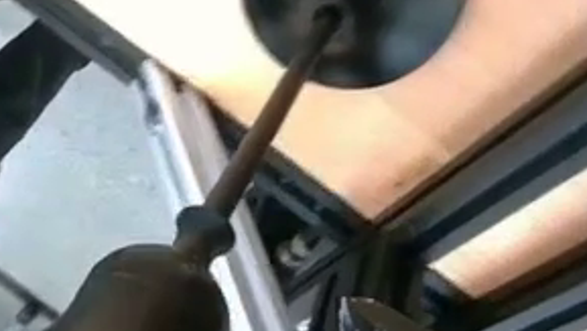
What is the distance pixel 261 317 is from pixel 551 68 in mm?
125

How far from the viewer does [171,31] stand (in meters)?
0.256

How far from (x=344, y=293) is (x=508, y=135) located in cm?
8.8

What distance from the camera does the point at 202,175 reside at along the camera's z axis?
25.8 centimetres

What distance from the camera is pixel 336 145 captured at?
10.50 inches

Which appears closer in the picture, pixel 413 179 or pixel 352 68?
pixel 352 68

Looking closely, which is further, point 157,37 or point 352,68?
point 157,37

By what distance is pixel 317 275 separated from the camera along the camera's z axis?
0.291 meters

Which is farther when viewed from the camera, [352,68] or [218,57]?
[218,57]

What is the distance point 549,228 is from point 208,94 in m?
0.141

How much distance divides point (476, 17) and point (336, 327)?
0.120m

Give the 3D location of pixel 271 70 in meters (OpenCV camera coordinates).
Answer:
(-0.010, -0.036, 0.255)

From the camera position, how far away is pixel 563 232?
0.267 meters

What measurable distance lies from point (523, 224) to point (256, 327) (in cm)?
11.1

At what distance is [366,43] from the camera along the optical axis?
227mm

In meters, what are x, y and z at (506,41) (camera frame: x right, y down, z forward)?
(0.064, -0.038, 0.222)

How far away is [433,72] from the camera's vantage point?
0.236 meters

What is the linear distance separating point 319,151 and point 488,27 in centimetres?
8.0

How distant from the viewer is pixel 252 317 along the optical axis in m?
0.235

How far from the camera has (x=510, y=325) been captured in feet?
0.917

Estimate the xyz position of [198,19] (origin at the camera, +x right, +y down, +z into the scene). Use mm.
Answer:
(-37, -55, 250)
